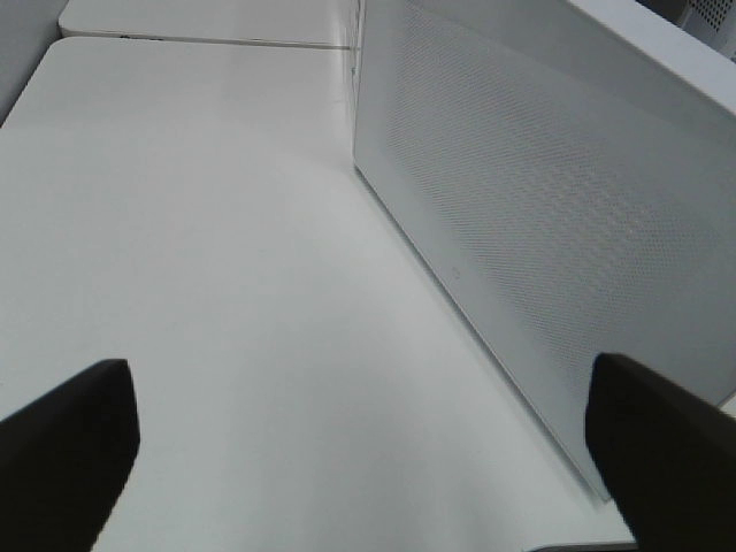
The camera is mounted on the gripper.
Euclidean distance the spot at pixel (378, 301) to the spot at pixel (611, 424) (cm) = 34.4
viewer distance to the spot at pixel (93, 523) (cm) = 10.3
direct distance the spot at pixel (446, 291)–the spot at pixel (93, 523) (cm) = 38.2
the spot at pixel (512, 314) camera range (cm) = 38.9
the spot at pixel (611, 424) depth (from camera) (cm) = 11.2
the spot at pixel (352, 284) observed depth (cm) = 46.5
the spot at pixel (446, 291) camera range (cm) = 46.6
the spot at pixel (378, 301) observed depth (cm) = 45.4
